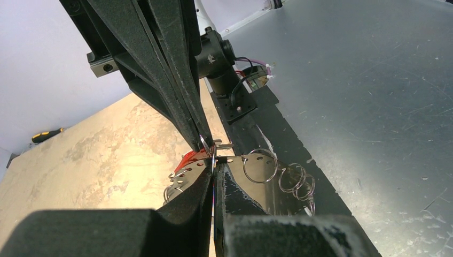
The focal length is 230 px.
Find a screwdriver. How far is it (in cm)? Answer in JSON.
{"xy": [40, 137], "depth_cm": 78.4}
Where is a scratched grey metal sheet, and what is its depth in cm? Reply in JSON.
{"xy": [359, 53], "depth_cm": 45.7}
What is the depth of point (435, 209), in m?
0.265
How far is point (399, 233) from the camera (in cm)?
26.3
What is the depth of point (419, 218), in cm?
26.5
